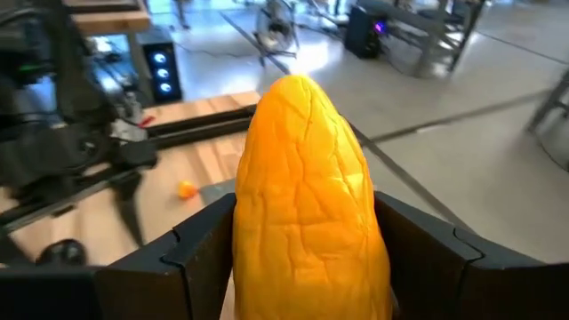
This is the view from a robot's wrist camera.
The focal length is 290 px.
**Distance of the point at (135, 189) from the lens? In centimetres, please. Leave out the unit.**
28.9

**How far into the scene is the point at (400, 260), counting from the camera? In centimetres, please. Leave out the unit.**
8.4

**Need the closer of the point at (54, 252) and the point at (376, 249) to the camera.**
point at (376, 249)

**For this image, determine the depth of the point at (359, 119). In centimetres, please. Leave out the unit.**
233.6

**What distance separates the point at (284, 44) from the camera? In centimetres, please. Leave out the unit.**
324.6

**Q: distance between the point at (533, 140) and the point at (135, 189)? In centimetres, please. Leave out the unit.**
291.1

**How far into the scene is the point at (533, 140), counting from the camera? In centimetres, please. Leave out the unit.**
226.7

